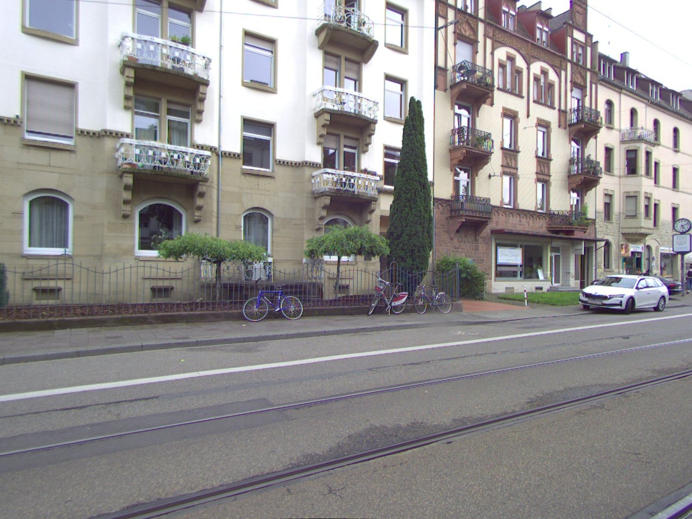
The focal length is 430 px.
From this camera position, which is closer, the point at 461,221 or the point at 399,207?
the point at 399,207

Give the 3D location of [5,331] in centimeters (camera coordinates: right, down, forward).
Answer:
(-646, 130, 778)

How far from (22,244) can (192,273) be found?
5455 millimetres

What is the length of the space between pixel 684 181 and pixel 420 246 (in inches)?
1571

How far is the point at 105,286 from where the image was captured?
14.3m

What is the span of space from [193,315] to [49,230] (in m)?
7.83

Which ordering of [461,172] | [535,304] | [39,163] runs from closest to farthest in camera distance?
[39,163], [535,304], [461,172]

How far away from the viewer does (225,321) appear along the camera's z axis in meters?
9.92

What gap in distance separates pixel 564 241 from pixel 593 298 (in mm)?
14175

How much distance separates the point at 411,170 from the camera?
15.3 metres

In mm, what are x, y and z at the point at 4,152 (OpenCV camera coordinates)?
(-10870, -3282, 13064)

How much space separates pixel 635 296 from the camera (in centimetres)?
1789

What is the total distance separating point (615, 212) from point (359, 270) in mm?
25000

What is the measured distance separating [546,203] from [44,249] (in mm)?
28223

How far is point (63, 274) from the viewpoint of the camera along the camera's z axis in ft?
45.6

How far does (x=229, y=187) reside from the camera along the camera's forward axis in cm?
1713

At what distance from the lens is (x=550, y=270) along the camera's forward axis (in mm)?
30547

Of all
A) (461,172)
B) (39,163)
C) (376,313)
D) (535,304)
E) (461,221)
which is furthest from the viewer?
(461,172)

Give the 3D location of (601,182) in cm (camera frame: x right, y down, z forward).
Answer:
(1930, -561, 3316)

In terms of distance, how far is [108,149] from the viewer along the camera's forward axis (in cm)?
1435

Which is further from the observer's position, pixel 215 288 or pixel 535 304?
pixel 535 304

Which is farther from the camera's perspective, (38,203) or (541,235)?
(541,235)

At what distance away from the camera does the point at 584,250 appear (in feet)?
106
